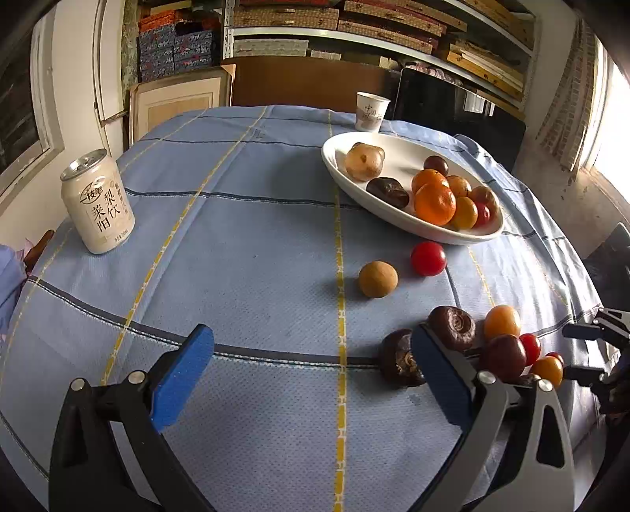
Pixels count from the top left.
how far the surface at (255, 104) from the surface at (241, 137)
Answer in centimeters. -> 94.6 cm.
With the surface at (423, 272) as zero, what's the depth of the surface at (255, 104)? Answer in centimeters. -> 88.3 cm.
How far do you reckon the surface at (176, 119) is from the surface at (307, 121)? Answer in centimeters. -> 31.9 cm.
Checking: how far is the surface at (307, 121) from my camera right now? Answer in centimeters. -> 47.0 cm.
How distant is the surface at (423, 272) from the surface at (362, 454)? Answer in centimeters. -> 14.9 cm.
